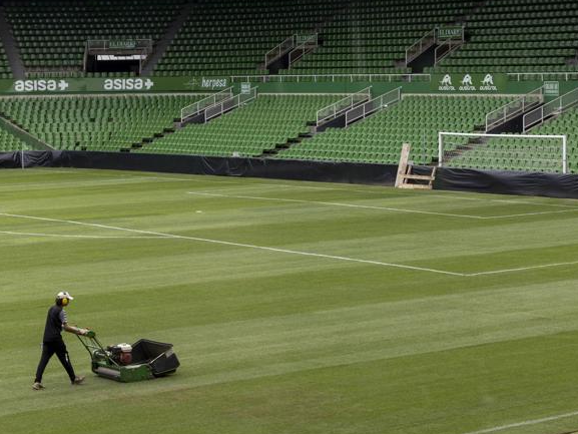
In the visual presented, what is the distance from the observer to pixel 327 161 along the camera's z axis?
5684 cm

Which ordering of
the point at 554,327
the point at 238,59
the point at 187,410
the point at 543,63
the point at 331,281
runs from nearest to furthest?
the point at 187,410, the point at 554,327, the point at 331,281, the point at 543,63, the point at 238,59

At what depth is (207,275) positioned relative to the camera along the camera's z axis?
29.4 meters

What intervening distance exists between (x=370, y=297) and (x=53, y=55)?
2179 inches

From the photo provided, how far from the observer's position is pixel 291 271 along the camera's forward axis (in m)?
29.9

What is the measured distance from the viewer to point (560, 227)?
125ft

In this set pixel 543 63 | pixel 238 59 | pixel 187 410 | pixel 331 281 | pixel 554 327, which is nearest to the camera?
pixel 187 410

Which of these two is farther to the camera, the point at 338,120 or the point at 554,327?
the point at 338,120

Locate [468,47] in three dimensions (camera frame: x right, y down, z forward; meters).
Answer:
(9.45, -8.92, 65.43)

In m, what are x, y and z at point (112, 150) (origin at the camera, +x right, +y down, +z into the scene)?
(-9.97, -3.74, 70.02)

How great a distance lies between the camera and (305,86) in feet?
229

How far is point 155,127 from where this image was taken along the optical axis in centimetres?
7198

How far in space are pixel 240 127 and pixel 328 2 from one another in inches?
499

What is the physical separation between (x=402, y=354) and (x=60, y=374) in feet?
18.3

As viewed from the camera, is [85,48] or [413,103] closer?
[413,103]

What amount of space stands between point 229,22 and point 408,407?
63769 millimetres

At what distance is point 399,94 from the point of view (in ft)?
212

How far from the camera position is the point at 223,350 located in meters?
21.1

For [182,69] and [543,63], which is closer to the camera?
[543,63]

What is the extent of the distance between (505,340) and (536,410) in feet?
15.1

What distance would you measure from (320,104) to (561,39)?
528 inches

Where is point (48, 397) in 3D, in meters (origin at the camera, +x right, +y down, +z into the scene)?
(-3.51, 2.63, 18.07)

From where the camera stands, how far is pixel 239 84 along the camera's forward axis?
7304 centimetres
